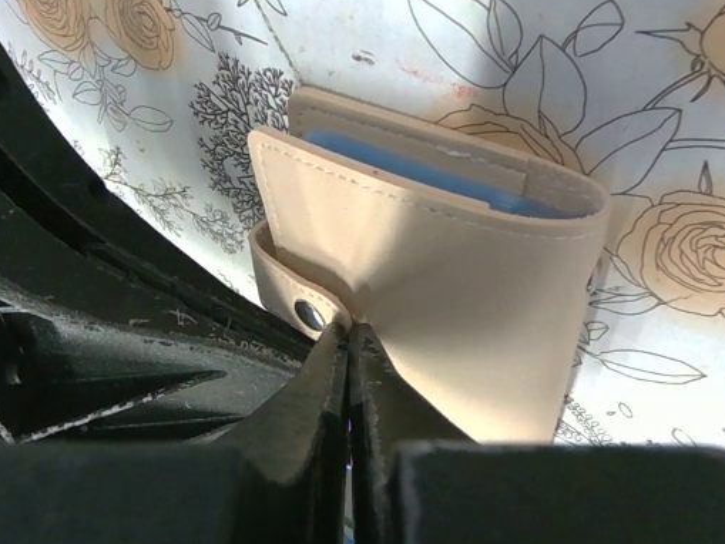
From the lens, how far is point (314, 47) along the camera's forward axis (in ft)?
0.44

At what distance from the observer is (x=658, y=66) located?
9.7 centimetres

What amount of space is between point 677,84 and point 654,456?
0.08 metres

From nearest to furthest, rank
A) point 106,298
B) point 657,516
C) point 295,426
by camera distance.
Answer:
point 657,516
point 295,426
point 106,298

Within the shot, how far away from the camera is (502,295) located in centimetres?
12.4

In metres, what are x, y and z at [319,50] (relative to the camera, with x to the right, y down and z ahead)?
(-0.009, -0.048, 0.133)

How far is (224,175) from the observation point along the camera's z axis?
17.9cm

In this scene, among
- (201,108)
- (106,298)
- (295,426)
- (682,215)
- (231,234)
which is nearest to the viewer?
(295,426)

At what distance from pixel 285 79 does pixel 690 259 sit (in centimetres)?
9.4

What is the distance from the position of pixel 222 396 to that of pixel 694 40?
0.406ft

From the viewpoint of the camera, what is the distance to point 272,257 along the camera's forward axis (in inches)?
6.39

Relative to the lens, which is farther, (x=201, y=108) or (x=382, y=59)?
(x=201, y=108)

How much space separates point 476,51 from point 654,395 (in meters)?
0.08

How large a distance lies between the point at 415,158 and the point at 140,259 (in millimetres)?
68

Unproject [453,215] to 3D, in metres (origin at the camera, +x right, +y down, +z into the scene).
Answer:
(0.017, -0.011, 0.117)

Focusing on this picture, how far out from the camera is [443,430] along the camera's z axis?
86 millimetres

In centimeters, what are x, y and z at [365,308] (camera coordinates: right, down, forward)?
(0.1, 0.9, 14.8)

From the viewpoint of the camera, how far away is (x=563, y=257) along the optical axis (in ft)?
0.38

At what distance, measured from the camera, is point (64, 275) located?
0.12 meters

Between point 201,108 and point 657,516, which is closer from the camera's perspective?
point 657,516

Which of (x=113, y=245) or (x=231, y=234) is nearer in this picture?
(x=113, y=245)

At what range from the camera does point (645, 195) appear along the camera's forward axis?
0.361 ft
